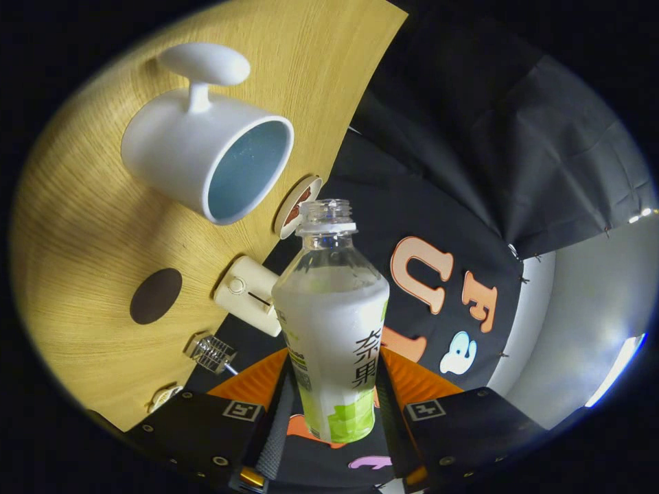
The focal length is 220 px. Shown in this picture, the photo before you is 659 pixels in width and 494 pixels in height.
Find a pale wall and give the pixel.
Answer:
[585, 322]

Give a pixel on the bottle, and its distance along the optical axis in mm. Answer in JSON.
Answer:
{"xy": [332, 322], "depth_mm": 88}

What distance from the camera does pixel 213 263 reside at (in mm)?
326

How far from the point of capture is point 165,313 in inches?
9.35

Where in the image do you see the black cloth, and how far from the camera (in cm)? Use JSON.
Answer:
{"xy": [509, 158], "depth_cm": 64.2}

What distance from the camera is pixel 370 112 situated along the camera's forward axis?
782 millimetres

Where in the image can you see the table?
(90, 226)

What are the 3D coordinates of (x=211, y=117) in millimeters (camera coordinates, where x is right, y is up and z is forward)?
(-51, 64, 70)

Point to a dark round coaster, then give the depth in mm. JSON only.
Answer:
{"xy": [156, 296], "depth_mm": 201}

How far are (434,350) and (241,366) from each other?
67.7 centimetres

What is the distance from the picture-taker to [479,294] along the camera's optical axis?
84.8 cm

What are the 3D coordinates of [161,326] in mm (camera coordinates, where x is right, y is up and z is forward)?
(-251, -130, 244)

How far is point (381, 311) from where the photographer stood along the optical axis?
0.097 meters

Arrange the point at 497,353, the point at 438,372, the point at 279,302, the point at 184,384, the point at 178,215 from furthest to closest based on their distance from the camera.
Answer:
the point at 497,353
the point at 438,372
the point at 184,384
the point at 178,215
the point at 279,302

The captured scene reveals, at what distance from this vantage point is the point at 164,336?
26.3cm

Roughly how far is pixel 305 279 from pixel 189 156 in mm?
78

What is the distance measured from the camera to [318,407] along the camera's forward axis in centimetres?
10.6

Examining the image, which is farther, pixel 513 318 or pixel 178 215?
pixel 513 318

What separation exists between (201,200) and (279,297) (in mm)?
59

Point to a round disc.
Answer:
(293, 203)

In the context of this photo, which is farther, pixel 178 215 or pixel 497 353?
pixel 497 353

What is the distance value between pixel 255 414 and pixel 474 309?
104.1 centimetres

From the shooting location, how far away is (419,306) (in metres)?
0.737
